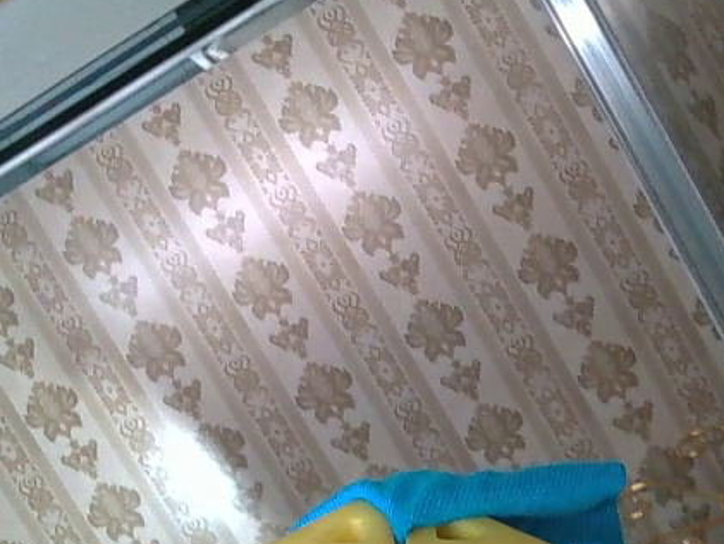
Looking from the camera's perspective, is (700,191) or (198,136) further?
(198,136)

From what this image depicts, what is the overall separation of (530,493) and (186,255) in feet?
2.281

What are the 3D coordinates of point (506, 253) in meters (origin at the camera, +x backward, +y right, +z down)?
(-0.721, 0.156, -0.019)

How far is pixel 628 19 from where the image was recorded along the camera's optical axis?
1.993ft

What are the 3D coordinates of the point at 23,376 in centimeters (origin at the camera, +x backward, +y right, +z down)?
(-77.1, -38.3, 11.8)

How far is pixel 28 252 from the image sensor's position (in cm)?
75.8

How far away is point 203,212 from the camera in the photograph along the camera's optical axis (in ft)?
2.432

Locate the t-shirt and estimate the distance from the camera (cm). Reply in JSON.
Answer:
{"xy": [523, 494], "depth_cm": 8.6}

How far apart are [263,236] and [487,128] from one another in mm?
267

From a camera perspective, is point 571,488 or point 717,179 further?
point 717,179

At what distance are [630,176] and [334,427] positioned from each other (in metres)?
0.422

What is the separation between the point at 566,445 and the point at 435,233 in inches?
10.85

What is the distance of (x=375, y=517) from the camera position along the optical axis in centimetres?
8.3

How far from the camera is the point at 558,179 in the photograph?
2.328 feet

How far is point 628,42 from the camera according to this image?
63.1 cm

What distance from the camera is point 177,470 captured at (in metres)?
0.768

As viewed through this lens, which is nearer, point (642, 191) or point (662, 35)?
point (662, 35)

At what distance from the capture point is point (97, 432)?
0.771m
